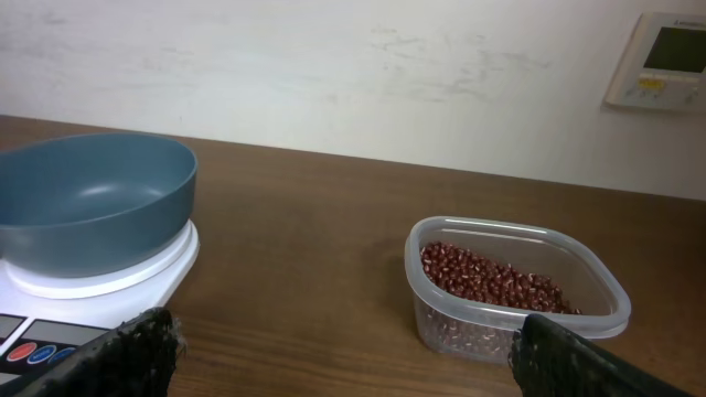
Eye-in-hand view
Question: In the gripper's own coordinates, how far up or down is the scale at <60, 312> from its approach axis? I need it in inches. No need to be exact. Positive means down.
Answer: 5

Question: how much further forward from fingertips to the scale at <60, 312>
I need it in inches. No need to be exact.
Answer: 5

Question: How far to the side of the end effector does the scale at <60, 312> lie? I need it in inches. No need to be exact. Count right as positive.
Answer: -9

